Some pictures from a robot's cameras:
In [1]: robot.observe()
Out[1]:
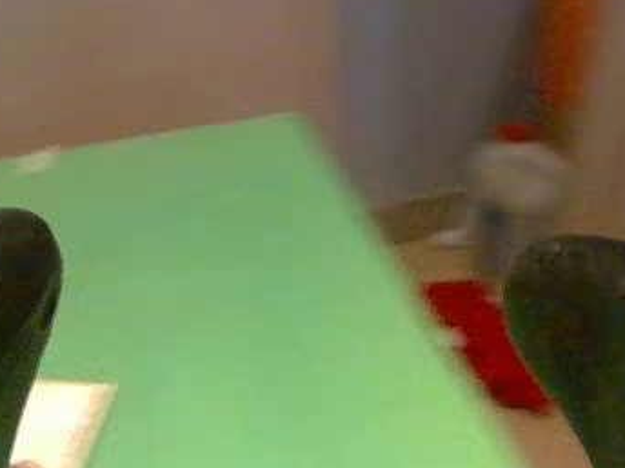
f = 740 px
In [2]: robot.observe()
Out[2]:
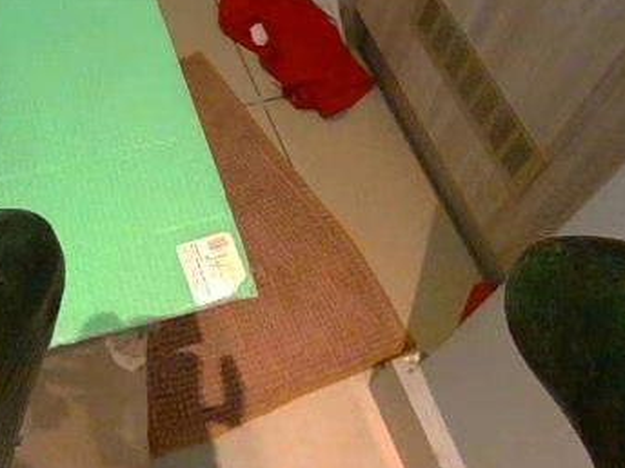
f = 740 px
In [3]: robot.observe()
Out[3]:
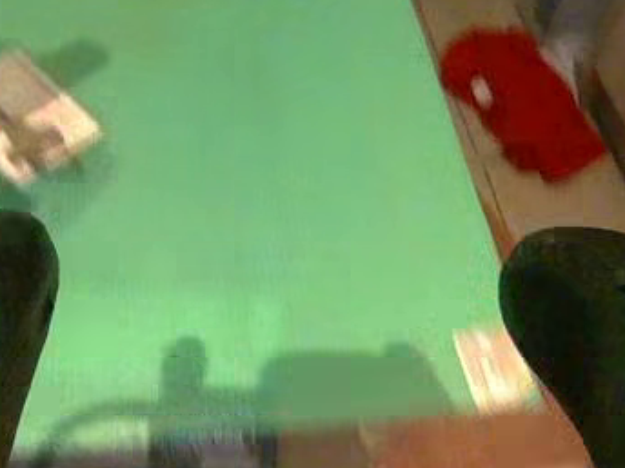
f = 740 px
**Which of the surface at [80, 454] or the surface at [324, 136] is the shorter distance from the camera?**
surface at [80, 454]

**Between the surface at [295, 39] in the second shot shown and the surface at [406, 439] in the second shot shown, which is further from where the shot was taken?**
surface at [295, 39] in the second shot shown

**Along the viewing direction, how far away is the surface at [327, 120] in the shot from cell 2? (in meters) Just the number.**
1.035

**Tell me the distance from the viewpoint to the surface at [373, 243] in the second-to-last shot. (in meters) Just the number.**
0.966

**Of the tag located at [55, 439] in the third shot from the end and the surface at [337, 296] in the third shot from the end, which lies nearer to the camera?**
tag located at [55, 439] in the third shot from the end

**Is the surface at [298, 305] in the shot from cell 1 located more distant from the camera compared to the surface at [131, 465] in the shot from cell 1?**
Yes.

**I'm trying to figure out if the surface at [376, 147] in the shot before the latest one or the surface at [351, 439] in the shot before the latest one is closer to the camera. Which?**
surface at [351, 439] in the shot before the latest one

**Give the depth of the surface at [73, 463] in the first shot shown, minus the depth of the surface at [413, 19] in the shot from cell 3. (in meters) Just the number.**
-0.060

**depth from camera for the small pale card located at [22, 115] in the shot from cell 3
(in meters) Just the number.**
0.335

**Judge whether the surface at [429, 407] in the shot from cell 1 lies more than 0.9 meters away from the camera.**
No.

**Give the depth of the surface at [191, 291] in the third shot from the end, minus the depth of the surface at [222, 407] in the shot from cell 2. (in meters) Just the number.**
-0.418

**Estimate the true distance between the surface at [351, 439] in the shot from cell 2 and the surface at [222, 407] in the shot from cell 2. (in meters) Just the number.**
0.155

